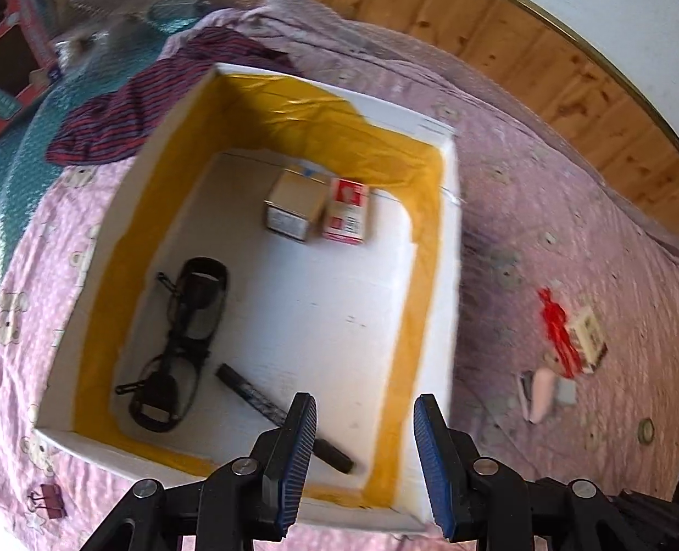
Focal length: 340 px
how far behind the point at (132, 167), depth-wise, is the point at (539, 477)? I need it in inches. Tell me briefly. Approximately 3.4 inches.
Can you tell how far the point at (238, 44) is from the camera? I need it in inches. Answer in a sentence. It's roughly 14.4 inches from the lens.
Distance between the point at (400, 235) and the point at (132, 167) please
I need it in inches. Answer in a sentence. My estimate is 10.2 inches.
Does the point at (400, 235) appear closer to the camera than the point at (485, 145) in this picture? Yes
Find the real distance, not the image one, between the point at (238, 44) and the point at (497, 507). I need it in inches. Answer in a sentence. My estimate is 20.1 inches.
